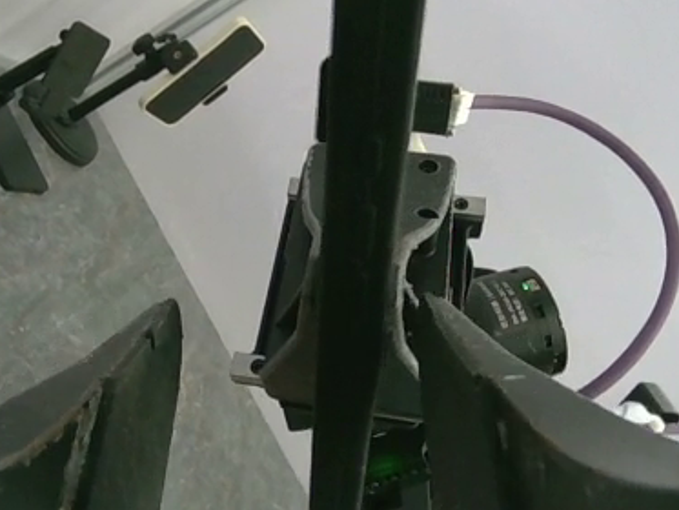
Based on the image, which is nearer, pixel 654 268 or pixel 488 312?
pixel 488 312

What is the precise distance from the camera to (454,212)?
0.945ft

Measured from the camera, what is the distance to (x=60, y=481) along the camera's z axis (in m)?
0.073

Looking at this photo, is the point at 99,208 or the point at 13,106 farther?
the point at 99,208

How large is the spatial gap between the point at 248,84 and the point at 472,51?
0.303 metres

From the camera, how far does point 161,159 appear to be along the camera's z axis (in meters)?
0.986

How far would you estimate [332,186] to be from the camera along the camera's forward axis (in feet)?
0.366

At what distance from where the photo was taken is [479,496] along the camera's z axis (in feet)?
0.302

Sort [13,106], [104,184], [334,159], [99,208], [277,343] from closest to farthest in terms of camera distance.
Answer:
1. [334,159]
2. [277,343]
3. [13,106]
4. [99,208]
5. [104,184]

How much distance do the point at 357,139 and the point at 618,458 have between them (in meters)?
0.056

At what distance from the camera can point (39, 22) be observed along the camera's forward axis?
31.00 inches

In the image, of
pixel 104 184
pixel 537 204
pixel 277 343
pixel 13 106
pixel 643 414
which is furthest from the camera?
pixel 537 204

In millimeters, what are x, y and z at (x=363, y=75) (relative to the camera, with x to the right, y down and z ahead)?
(3, -25, 98)

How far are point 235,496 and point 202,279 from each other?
324mm

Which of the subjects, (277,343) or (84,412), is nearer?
(84,412)

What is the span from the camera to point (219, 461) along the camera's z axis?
767mm

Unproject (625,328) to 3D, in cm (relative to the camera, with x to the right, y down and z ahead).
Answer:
(35.5, 9.1, 90.8)

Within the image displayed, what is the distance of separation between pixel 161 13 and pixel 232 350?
468mm

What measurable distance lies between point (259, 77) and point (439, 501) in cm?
90.4

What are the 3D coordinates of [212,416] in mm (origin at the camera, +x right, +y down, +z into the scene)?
(-144, 181, 808)

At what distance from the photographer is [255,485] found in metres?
0.821

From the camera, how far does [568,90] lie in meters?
0.913

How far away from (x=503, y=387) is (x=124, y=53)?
980 millimetres
